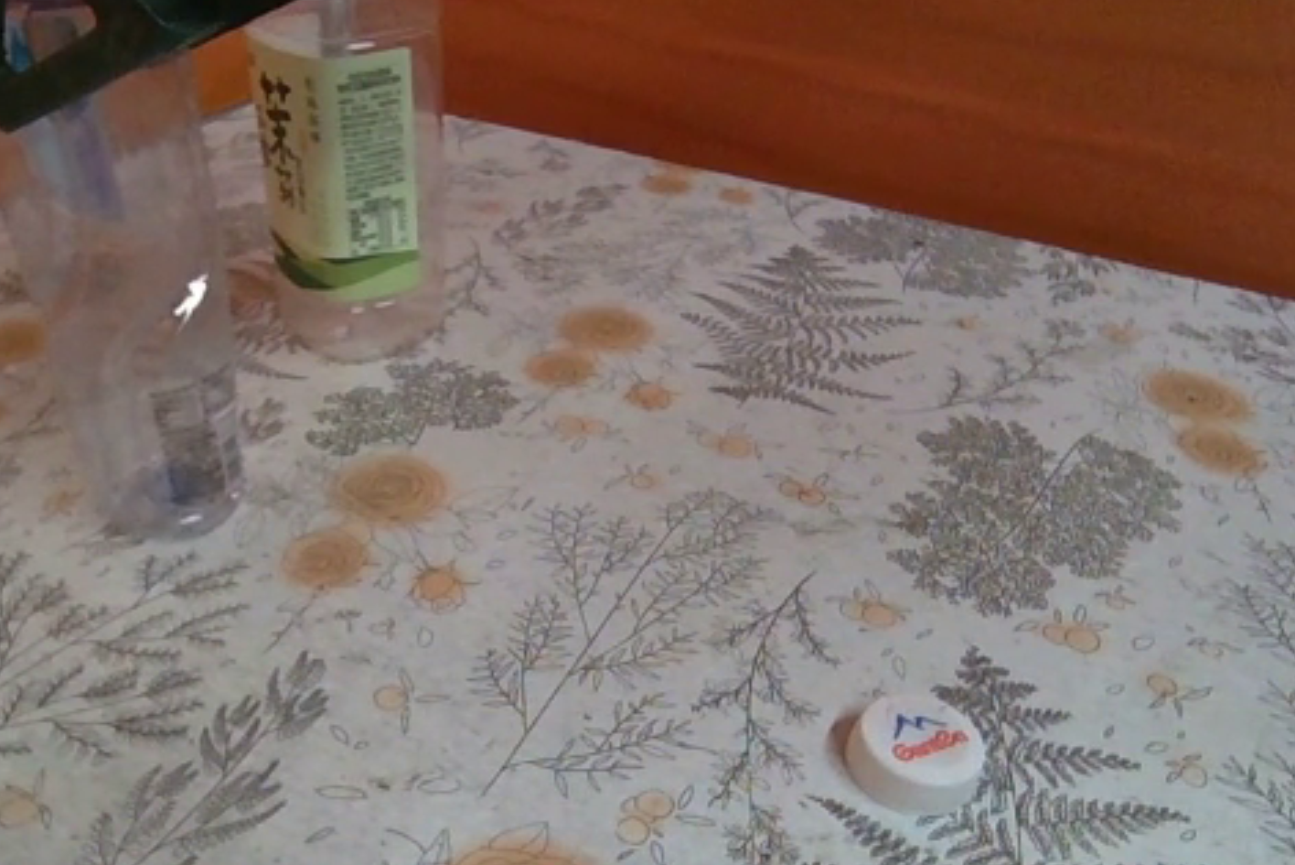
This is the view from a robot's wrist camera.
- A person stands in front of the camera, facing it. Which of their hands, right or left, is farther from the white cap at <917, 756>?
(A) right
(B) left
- A
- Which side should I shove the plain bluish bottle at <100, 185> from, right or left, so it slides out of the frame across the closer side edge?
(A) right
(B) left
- A
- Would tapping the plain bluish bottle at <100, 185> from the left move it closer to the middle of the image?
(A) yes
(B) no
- A
